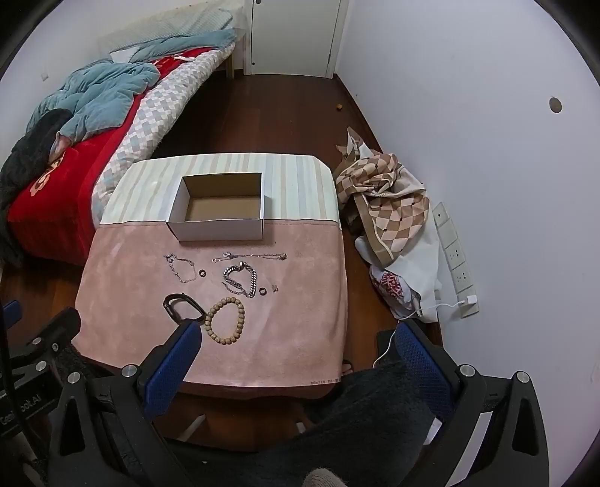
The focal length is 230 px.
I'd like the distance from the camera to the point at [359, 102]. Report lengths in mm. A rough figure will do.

1448

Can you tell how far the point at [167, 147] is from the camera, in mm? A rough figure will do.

1165

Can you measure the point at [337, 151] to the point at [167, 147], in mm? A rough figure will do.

1057

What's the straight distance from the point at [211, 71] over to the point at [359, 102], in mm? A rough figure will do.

1091

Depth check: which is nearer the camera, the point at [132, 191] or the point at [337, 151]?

point at [132, 191]

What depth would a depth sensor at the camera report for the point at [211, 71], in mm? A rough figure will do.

1001

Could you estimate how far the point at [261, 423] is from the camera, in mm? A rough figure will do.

622

